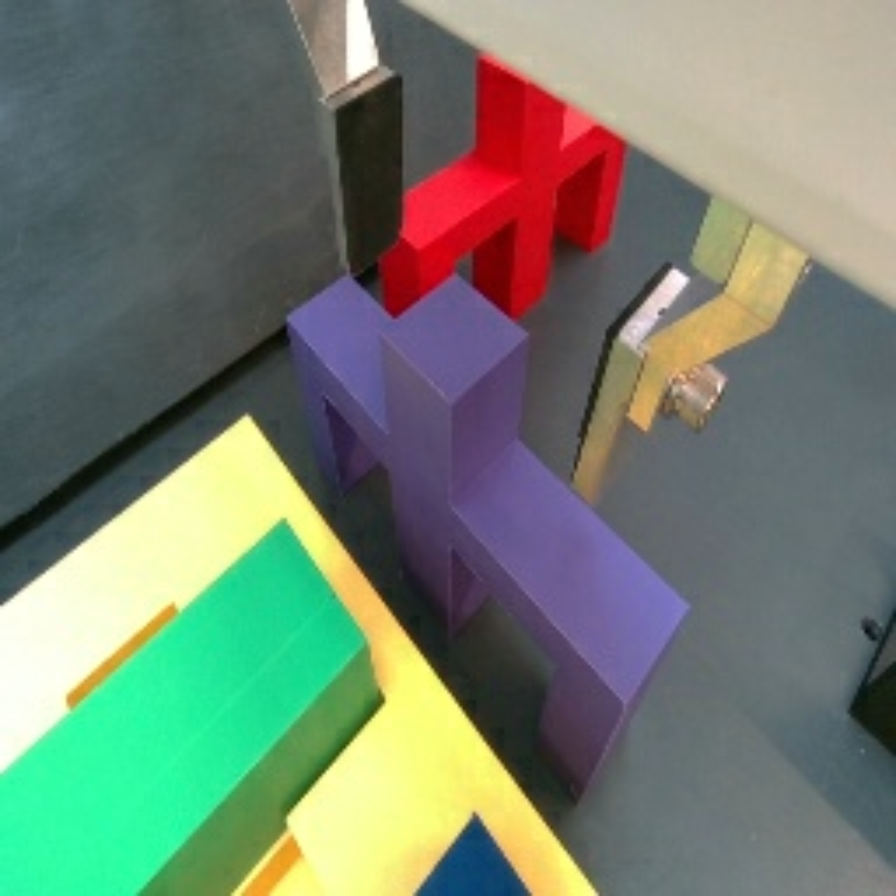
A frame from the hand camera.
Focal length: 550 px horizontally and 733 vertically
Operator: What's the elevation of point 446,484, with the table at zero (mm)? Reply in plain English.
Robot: It's 73 millimetres up.
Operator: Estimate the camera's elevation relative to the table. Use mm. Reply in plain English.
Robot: It's 201 millimetres up.
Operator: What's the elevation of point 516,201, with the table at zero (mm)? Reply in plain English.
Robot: Its height is 59 millimetres.
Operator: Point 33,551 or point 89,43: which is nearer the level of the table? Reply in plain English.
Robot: Point 33,551 is lower.
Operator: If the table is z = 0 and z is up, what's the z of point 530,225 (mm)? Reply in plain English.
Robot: Its height is 44 millimetres.
